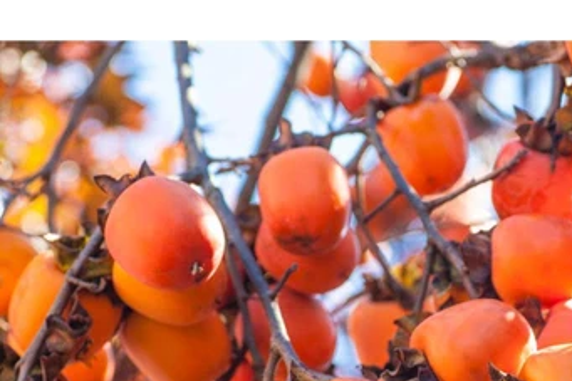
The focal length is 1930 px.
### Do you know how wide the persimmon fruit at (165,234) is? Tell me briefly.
It's about 6.1 centimetres across.

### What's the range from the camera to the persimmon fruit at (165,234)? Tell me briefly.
About 109.9 centimetres from the camera.

